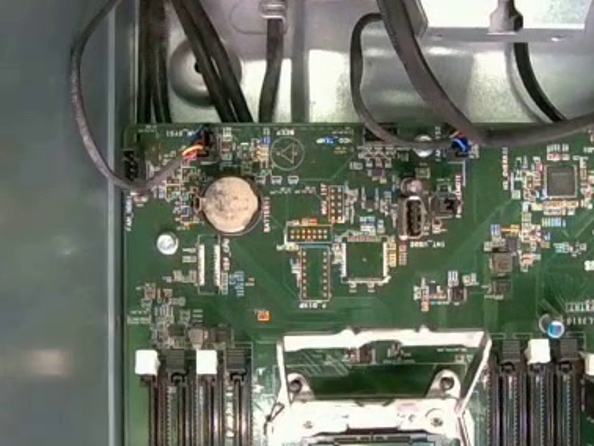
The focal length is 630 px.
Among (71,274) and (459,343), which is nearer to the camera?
(71,274)

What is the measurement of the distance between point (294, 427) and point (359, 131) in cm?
11.1

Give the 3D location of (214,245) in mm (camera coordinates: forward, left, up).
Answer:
(232, 30, -8)

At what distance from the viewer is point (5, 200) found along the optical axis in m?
0.159

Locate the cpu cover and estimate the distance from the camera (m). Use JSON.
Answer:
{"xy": [354, 418], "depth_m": 0.223}

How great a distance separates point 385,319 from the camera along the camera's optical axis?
0.751 feet

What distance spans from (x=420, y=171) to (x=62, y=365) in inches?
5.37

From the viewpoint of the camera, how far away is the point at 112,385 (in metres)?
0.226

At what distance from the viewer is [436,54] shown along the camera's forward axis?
24.4cm

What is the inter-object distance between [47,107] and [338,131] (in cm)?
9.9

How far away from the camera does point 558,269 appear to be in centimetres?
22.6

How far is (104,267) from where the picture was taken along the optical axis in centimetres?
22.4

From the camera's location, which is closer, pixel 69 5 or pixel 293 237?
pixel 69 5

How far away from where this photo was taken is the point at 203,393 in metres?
0.227

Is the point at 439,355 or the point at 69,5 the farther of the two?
the point at 439,355

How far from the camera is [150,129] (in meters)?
0.234

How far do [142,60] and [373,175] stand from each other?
0.100 meters

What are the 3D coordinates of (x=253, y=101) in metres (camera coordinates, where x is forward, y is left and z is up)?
(0.249, 0.017, 0.048)
